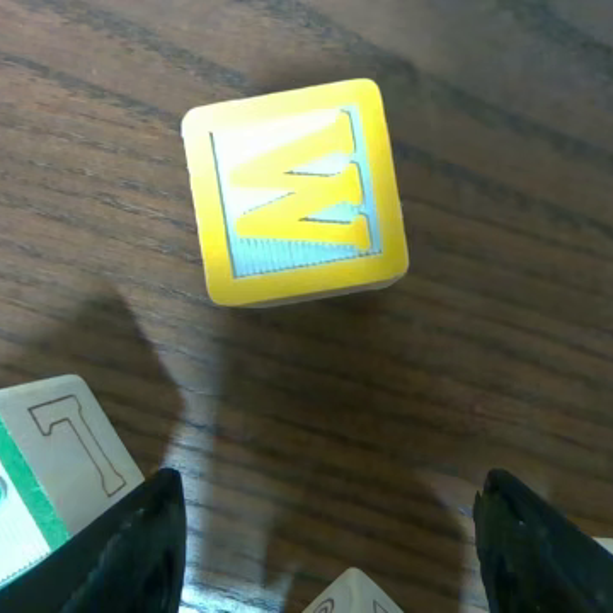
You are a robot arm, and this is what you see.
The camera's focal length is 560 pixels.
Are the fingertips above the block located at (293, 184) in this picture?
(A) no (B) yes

(A)

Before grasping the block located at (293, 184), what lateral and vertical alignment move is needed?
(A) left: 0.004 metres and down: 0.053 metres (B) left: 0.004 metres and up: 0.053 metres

(B)

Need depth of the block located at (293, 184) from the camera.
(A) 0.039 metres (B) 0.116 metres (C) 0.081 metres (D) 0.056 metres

(C)

